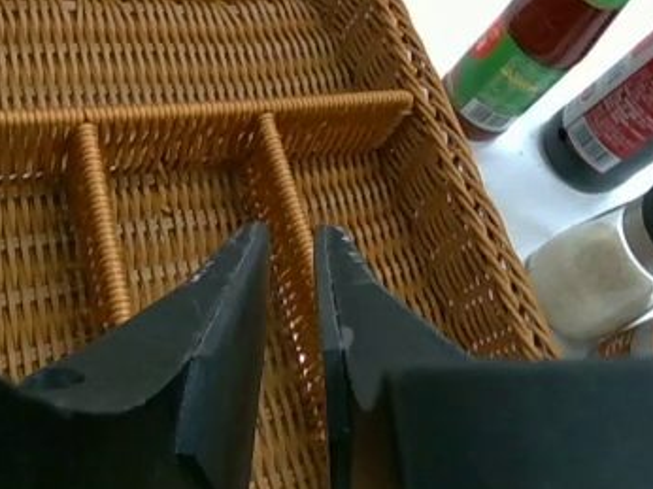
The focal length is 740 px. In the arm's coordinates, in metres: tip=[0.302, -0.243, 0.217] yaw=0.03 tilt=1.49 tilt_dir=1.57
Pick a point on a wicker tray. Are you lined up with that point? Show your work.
Wicker tray: pixel (48, 93)
Spot straight below the gripper: (118, 451)
Gap right in the image ≈ -0.061 m
Gap up in the image ≈ 0.166 m
Image right, in the arm's axes = (cos(yaw), sin(yaw)) = (cos(0.03), sin(0.03)) = (1.000, 0.030)
Image up, in the arm's axes = (-sin(yaw), cos(yaw)) = (-0.030, 1.000)
Move = gap right × image right + gap up × image up = -0.061 × (1.000, 0.030) + 0.166 × (-0.030, 1.000) = (-0.066, 0.164) m
Target = tip + move = (0.302, -0.243) + (-0.066, 0.164) = (0.236, -0.079) m
Length of the move = √((-0.066)² + 0.164²) = 0.177 m
Lined up (within 0.02 m)? 0.177 ≥ 0.02, so no
